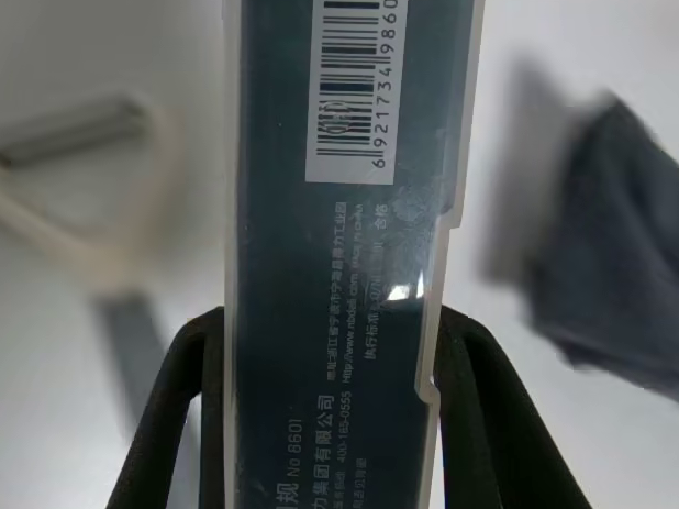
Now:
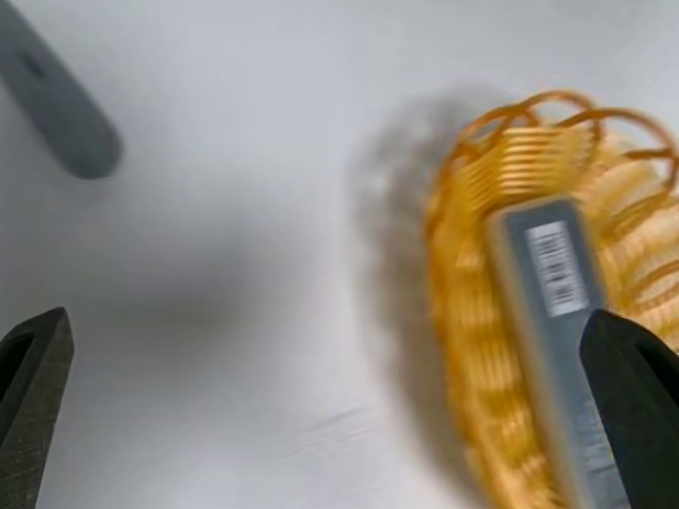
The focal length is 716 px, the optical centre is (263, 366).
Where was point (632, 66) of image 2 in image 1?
out of view
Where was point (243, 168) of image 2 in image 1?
out of view
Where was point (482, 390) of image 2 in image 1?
out of view
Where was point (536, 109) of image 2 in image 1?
out of view
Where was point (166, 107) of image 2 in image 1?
hidden
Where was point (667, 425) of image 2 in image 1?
on the gripper
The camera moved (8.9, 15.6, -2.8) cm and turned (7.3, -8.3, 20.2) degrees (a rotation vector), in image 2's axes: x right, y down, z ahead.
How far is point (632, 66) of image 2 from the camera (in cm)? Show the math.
Match in image 1: out of view, so can't triangulate
Estimated depth ~ 31.5 cm
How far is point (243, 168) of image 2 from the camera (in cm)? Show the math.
Match in image 1: out of view, so can't triangulate
Estimated depth ~ 29.1 cm
